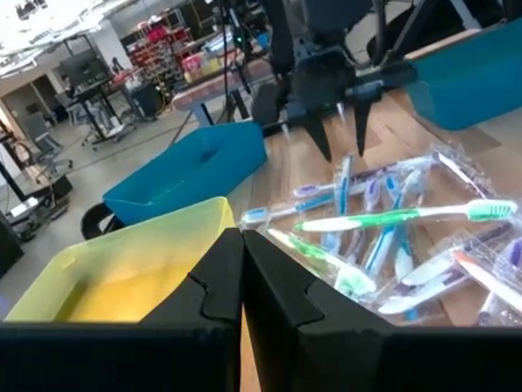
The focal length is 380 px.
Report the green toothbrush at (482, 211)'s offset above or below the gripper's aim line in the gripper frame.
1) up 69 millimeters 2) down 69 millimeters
2
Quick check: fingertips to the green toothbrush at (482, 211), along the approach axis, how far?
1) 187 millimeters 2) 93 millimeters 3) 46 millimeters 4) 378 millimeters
1
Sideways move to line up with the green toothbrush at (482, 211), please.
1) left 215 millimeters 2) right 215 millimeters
2
